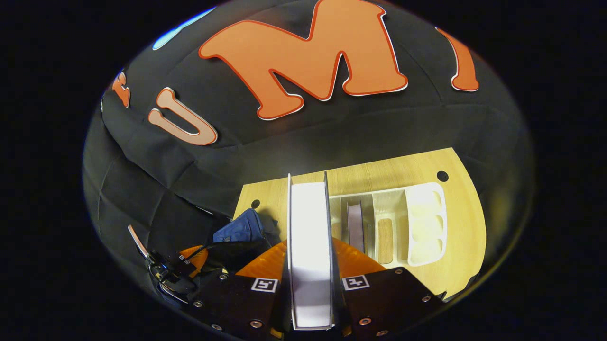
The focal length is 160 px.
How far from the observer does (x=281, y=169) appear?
0.653 meters

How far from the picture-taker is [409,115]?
299 millimetres

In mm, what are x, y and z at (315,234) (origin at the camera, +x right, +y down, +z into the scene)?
(10, 59, 123)

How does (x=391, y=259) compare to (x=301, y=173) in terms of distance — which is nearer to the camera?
(x=391, y=259)

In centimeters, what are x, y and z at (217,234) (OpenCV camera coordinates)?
(-39.0, 30.4, 55.5)

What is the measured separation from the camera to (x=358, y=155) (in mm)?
528

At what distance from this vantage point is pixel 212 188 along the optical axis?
75.3 centimetres

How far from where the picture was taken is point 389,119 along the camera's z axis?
1.079ft

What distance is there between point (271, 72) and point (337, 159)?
42.0cm

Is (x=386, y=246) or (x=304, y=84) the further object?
(x=386, y=246)

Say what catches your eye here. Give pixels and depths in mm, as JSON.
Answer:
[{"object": "white book", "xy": [310, 222], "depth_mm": 130}, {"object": "schoolbag", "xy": [242, 227], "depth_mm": 530}, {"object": "bookshelf", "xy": [422, 222], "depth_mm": 264}]

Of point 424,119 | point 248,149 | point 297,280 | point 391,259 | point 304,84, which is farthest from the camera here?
point 248,149

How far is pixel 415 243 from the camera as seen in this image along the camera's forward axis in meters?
0.248

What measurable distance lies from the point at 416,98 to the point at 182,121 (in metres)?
0.651

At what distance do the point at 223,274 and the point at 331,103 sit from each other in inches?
14.22

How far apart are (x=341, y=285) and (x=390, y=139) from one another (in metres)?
0.475

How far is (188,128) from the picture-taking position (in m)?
0.362

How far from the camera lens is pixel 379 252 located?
0.385 m
